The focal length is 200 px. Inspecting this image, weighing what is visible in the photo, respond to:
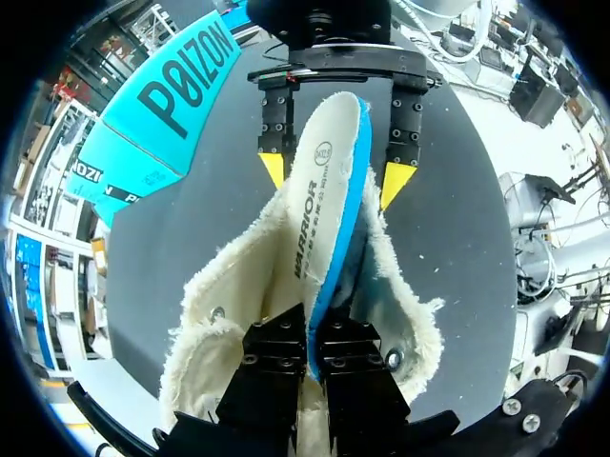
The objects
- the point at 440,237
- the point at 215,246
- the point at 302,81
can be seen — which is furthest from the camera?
the point at 215,246

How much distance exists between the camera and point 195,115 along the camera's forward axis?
226 mm

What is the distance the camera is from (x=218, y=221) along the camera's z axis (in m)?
0.196

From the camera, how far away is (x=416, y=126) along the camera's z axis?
9.8 centimetres

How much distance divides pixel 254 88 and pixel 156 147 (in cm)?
17.7

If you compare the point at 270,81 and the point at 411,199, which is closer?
the point at 270,81

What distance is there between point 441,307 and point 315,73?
19.8 centimetres

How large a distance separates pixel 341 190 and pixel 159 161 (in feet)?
0.769

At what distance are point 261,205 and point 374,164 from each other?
0.369 feet

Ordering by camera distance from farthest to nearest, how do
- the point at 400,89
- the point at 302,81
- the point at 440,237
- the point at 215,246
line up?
the point at 215,246
the point at 440,237
the point at 302,81
the point at 400,89

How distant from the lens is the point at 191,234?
202 millimetres

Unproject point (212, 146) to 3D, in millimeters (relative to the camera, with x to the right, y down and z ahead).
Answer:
(-139, -123, 230)

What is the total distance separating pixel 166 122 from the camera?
0.174 metres

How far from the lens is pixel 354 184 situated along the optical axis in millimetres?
80

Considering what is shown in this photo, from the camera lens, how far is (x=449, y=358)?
0.385 ft

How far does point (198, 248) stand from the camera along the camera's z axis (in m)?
0.195

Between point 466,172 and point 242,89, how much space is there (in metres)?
0.339

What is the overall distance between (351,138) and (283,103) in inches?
2.87

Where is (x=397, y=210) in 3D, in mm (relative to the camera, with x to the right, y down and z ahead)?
(70, -21, 157)

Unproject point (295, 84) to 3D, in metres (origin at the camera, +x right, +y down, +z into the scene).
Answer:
(-0.013, -0.112, 0.117)

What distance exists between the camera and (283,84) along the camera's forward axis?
10.8cm

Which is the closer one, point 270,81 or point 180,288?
point 270,81

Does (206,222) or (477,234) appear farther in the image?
(206,222)
